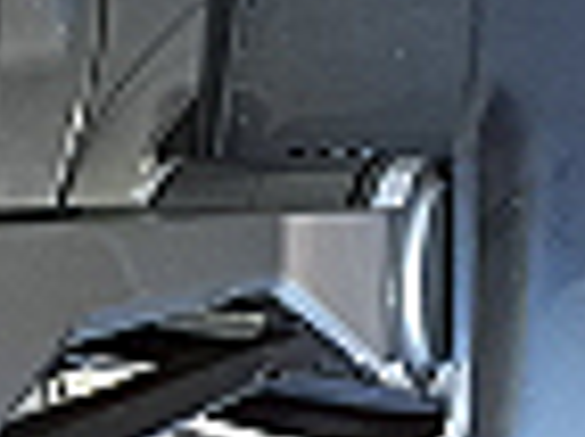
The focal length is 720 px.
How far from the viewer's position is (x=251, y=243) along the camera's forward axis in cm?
25.6

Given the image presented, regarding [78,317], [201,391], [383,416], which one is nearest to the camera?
[78,317]

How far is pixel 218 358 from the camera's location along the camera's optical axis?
266 mm

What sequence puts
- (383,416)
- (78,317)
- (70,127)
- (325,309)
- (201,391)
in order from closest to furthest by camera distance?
(78,317) → (201,391) → (325,309) → (383,416) → (70,127)

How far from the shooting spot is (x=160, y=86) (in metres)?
0.527

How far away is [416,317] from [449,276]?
4.3cm

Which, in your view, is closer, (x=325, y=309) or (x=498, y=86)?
(x=325, y=309)

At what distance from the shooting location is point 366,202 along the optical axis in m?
0.364

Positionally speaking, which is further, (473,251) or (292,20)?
(292,20)

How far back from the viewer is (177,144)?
0.511 meters

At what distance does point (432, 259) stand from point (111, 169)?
0.899ft

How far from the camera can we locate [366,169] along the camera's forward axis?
14.96 inches

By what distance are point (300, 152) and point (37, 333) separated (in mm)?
343

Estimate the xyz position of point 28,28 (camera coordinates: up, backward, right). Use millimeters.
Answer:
(158, -587, -220)

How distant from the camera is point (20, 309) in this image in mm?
165

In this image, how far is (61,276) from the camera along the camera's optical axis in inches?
6.97

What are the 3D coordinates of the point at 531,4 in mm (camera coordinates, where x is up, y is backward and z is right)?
(123, -424, 136)

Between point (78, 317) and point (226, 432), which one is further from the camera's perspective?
point (226, 432)

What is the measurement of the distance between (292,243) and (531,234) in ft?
0.613

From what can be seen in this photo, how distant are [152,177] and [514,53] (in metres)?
0.224

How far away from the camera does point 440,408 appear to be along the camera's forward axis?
0.455 meters

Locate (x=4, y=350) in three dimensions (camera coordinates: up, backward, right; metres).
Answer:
(-0.030, -0.160, -0.066)

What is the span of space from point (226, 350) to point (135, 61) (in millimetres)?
326
